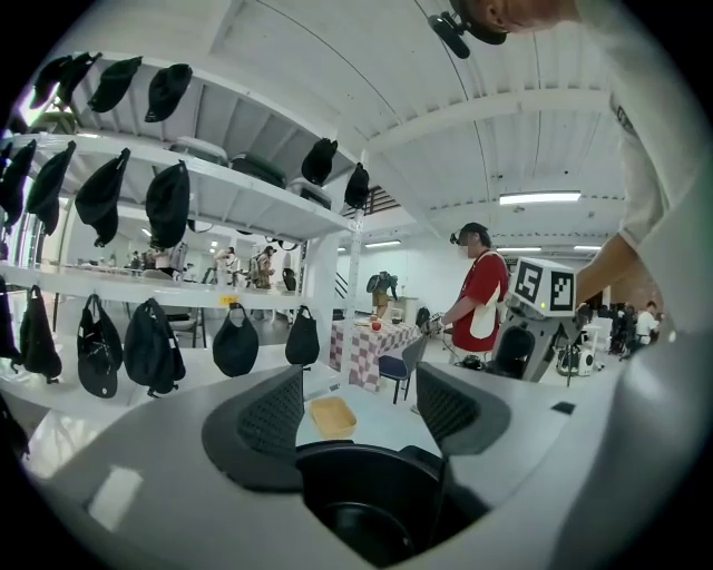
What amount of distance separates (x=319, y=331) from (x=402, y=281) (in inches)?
140.09

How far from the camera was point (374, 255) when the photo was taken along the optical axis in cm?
508.4

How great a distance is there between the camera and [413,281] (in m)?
4.327

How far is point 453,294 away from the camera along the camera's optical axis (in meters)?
3.728

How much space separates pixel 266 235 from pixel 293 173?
490 millimetres

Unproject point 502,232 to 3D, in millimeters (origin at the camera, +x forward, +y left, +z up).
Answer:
(3316, -3549, 1265)

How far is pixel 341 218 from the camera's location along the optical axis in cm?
83.5

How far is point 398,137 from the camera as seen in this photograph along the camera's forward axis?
148.6cm

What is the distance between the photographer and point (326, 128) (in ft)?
4.157

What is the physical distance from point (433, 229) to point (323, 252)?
10.350ft

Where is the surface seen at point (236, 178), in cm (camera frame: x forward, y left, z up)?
(45.1, 42.4, 36.3)

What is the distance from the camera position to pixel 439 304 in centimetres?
388.4

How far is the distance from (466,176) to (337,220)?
249.4 centimetres

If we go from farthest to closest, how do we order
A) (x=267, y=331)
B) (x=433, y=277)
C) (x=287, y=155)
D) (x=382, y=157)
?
1. (x=433, y=277)
2. (x=267, y=331)
3. (x=382, y=157)
4. (x=287, y=155)

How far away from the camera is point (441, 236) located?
3.962m

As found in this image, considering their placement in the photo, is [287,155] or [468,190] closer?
[287,155]

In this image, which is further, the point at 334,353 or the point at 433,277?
the point at 433,277

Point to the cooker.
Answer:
[368,501]
